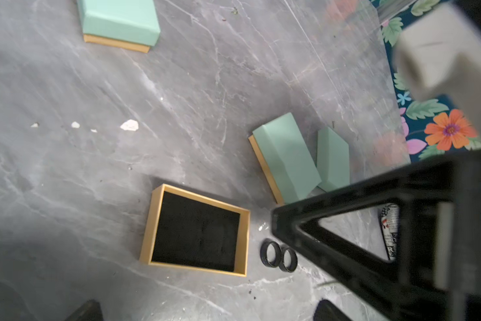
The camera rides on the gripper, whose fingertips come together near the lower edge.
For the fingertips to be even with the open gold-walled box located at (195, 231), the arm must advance 6.9 centimetres.
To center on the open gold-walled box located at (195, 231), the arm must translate left.
